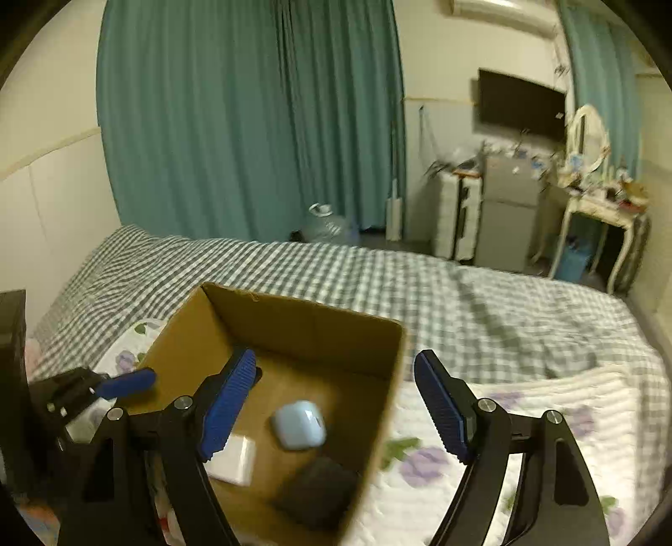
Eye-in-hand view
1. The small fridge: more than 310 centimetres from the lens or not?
no
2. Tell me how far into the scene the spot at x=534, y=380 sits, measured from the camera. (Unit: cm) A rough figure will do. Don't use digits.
twenty-two centimetres
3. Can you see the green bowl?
no
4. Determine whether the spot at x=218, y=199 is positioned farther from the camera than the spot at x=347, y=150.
no
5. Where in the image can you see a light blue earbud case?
x=299, y=424
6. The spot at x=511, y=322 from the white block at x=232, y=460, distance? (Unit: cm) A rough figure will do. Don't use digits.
thirty-seven centimetres
